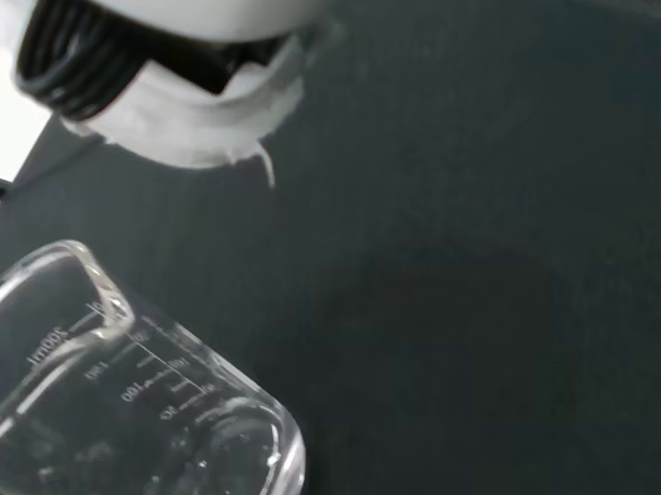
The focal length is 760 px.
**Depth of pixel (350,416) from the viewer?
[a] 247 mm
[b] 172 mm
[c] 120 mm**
a

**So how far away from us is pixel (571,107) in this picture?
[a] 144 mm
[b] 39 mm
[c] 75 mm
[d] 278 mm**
d

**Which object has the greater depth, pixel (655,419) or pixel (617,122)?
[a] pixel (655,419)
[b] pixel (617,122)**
b

